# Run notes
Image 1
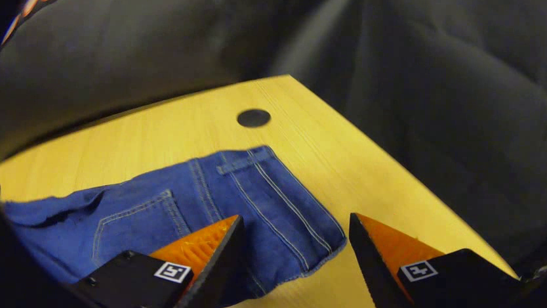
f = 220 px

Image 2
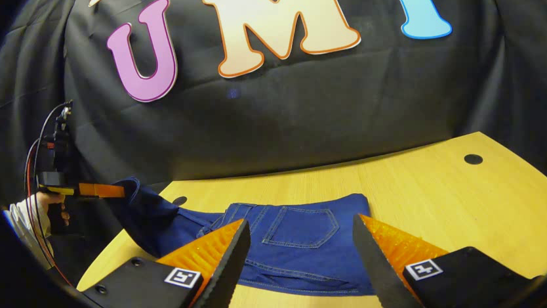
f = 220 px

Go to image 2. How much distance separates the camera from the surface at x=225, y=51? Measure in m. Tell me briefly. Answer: Depth: 0.440 meters.
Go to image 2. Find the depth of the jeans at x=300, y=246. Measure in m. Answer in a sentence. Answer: The jeans at x=300, y=246 sit about 0.327 meters away.
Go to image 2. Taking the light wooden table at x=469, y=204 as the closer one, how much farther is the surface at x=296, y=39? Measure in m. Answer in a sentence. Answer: That's about 0.152 meters.
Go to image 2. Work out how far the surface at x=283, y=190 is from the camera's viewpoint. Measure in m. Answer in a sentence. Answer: The depth is 0.547 meters.
